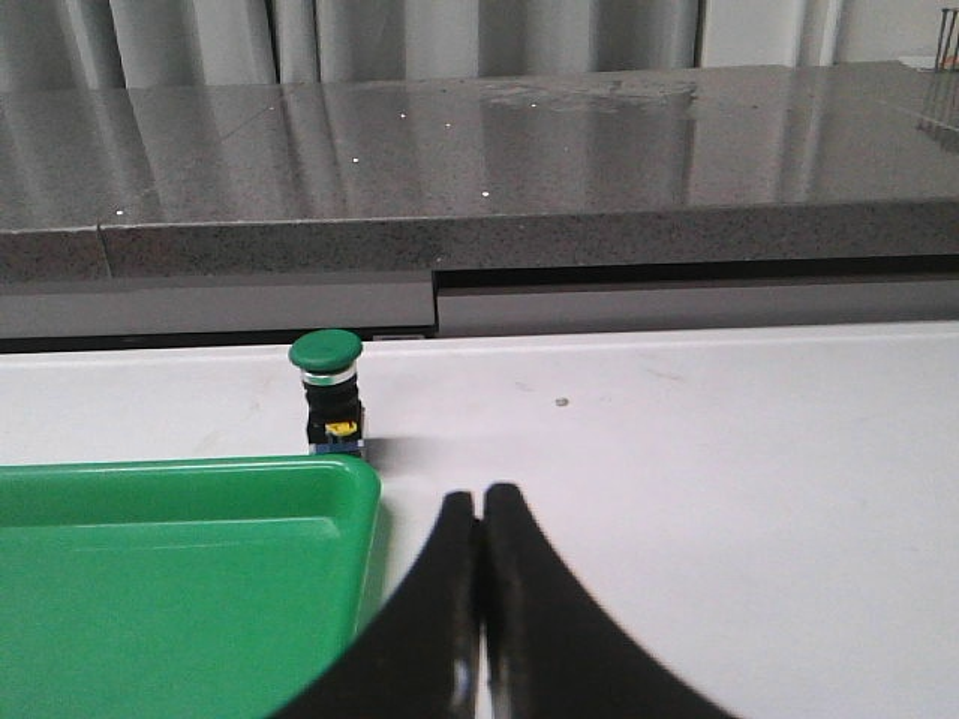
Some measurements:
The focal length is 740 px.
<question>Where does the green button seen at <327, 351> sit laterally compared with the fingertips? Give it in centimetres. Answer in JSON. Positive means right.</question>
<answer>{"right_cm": -8.3}</answer>
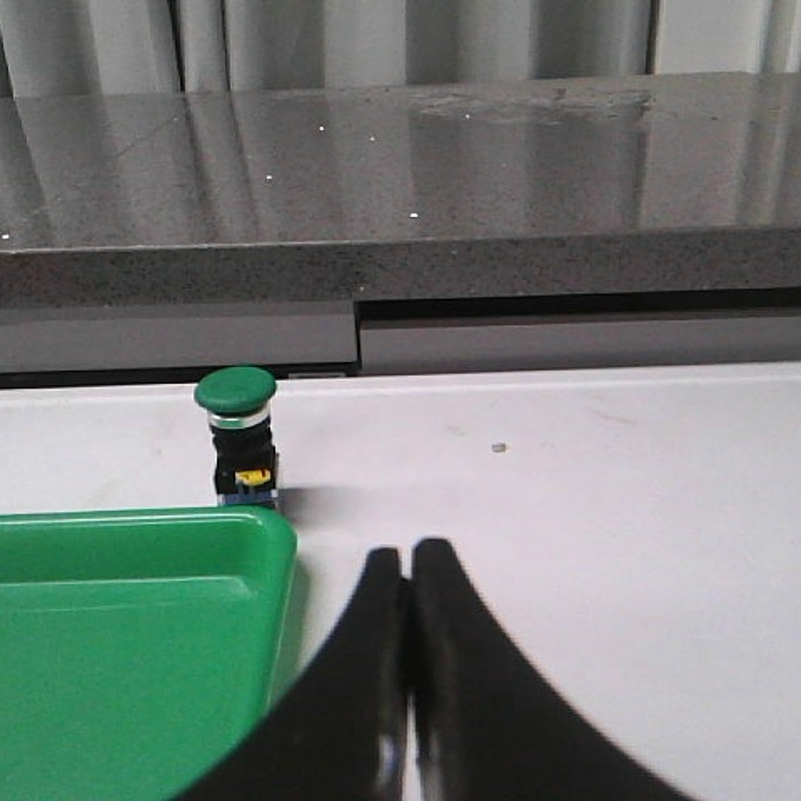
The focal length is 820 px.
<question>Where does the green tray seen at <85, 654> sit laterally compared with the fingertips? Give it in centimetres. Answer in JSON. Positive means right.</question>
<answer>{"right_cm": -13.7}</answer>
